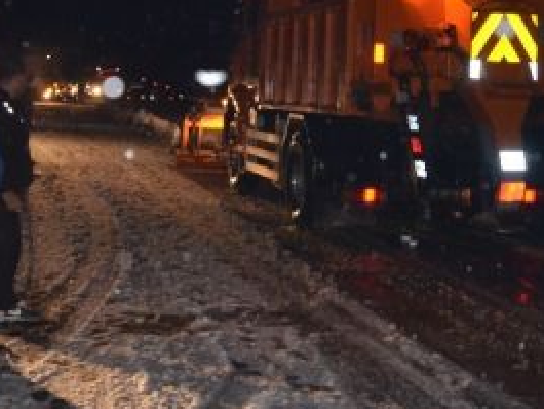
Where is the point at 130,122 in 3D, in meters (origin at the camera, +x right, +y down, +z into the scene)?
(-5.99, -3.49, 49.45)

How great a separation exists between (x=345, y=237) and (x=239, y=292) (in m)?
3.94

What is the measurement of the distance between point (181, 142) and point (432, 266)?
13110mm

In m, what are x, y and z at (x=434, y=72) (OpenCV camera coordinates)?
(1.89, -1.53, 13.41)

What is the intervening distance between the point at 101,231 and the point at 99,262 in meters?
2.19

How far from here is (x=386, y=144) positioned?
44.4ft

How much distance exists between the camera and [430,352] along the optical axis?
7537mm

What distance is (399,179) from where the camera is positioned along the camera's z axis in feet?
43.5

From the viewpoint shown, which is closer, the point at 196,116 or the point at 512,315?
the point at 512,315

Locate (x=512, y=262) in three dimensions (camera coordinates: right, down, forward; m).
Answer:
(2.40, 0.57, 11.56)

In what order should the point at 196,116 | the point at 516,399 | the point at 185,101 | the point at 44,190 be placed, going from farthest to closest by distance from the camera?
the point at 185,101
the point at 196,116
the point at 44,190
the point at 516,399

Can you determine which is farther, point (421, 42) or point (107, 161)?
point (107, 161)

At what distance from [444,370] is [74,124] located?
39.0 metres

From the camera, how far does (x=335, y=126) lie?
1422cm

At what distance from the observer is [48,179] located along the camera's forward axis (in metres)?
19.2

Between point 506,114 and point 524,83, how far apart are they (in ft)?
1.71

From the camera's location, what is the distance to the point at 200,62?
45.7 metres

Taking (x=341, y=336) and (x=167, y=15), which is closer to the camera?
(x=341, y=336)

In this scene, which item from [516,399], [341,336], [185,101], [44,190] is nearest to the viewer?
[516,399]

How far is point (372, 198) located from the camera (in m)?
13.4

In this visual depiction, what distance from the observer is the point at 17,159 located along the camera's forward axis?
777 cm

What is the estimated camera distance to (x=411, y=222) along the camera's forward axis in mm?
14699

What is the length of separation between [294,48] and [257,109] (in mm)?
1886
